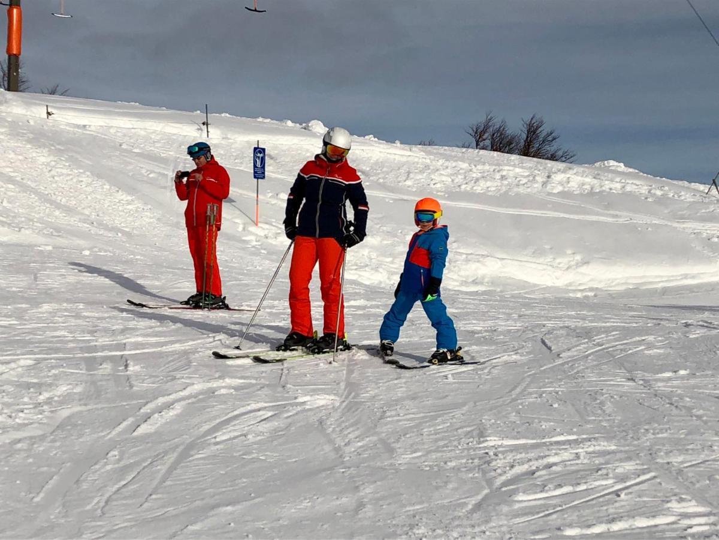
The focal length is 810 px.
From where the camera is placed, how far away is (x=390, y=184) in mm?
23375

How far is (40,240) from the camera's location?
45.8 ft

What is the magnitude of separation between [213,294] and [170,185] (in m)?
10.6

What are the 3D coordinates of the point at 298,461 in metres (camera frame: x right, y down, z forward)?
(-0.31, 0.97, 4.11)

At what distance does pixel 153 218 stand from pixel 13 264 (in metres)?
5.76

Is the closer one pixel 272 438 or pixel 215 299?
pixel 272 438

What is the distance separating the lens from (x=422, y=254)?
6699mm

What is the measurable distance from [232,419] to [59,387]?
1.34 metres

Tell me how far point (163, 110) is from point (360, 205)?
81.8 feet

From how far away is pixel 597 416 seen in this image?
514 centimetres

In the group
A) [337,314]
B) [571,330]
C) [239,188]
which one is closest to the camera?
[337,314]

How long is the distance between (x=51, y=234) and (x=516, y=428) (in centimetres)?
1161

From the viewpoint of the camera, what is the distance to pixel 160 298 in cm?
1036

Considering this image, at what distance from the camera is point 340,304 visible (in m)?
6.94

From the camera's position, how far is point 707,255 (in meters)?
18.7

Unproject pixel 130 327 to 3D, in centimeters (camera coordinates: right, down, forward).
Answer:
(-226, 56, 798)

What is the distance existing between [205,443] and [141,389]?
1346mm

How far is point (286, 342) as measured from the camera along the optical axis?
6945 millimetres

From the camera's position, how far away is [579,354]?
7523 millimetres

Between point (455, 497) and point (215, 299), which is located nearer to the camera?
point (455, 497)

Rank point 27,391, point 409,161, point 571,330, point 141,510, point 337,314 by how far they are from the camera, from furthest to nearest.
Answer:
point 409,161
point 571,330
point 337,314
point 27,391
point 141,510

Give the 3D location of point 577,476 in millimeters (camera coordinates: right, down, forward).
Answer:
(1063, 1001, 3941)
